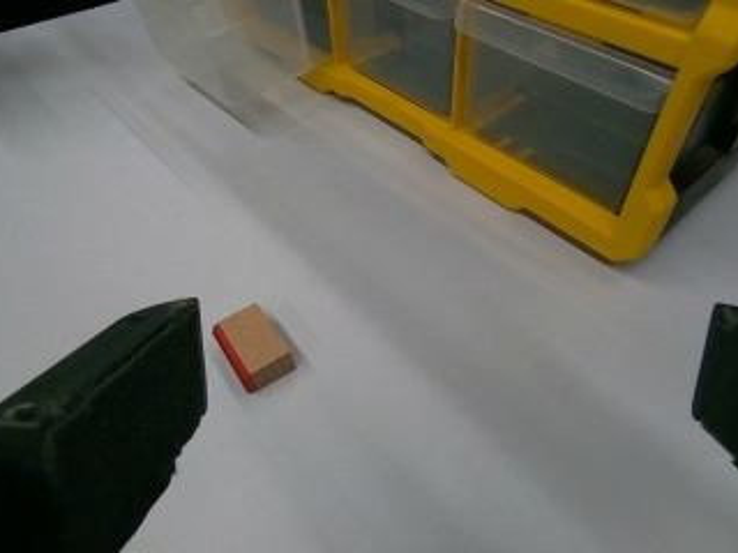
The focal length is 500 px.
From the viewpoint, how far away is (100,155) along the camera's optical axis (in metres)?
0.36

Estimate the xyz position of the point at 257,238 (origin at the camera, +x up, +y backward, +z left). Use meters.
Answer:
(0.022, -0.298, 0.065)

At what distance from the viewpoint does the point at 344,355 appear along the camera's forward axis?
0.24 m

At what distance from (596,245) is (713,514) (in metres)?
0.13

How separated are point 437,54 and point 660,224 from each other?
0.16 meters

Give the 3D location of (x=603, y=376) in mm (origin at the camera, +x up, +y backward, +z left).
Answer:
(-46, -223, -107)

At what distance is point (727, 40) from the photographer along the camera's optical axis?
0.549ft

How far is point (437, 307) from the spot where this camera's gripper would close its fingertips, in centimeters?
14.6

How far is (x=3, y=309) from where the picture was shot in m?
0.28

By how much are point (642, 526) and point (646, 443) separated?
34 millimetres

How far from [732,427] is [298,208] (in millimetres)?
266

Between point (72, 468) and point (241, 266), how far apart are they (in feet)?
0.76

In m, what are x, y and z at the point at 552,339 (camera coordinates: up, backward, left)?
(-0.031, -0.238, -0.089)

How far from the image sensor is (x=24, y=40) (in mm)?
497

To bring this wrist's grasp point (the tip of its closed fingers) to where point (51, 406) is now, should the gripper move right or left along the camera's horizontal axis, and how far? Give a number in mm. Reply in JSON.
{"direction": "left", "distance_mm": 51}

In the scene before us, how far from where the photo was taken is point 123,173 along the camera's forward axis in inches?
13.70

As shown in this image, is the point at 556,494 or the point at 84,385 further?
the point at 556,494

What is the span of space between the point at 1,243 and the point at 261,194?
6.14 inches

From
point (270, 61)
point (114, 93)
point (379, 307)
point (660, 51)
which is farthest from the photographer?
point (114, 93)

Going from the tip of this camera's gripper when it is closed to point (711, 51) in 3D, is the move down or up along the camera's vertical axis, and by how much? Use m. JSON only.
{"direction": "up", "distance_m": 0.088}

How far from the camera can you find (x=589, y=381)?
222mm

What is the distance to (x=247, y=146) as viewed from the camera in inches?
14.17

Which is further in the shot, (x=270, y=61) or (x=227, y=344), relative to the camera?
(x=270, y=61)

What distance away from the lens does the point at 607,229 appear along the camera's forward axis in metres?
0.25

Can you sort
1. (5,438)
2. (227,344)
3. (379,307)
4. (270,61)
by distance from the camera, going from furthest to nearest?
(270,61) → (379,307) → (227,344) → (5,438)

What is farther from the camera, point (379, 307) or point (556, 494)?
point (379, 307)

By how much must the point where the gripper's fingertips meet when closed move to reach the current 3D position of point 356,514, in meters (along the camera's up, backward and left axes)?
(-0.086, -0.083, 0.020)
